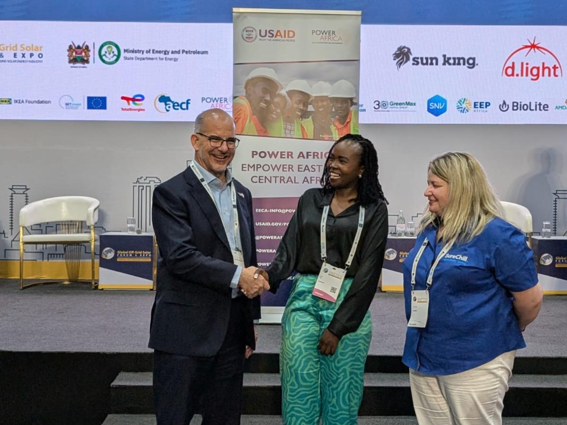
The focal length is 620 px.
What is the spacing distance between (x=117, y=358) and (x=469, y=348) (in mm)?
2351

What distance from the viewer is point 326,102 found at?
4355 millimetres

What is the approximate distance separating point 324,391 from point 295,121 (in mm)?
2401

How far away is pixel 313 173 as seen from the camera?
14.4ft

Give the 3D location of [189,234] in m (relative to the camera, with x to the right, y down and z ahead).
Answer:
(-0.34, 0.08, 2.21)

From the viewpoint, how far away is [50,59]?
654 cm

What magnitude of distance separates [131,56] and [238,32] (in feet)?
8.48

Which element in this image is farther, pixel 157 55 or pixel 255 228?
pixel 157 55

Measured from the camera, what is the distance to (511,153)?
6.95m

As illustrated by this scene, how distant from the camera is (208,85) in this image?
21.6 ft

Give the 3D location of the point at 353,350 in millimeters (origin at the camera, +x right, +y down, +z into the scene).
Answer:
(268, 527, 2357)

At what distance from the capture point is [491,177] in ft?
23.0

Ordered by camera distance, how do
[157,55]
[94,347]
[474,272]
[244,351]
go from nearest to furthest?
[474,272], [244,351], [94,347], [157,55]

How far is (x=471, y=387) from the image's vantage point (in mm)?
2045

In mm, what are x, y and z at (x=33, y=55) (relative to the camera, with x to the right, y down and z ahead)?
(-2638, -1657, 6500)

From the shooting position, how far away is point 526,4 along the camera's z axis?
6.73m

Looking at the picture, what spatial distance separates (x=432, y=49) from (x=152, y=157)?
129 inches

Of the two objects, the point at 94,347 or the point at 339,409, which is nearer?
the point at 339,409

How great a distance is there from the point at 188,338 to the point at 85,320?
9.33 feet

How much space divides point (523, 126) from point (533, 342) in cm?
342

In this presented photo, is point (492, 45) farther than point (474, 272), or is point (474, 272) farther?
point (492, 45)

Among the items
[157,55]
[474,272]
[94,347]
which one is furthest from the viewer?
[157,55]

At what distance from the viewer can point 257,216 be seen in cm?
441
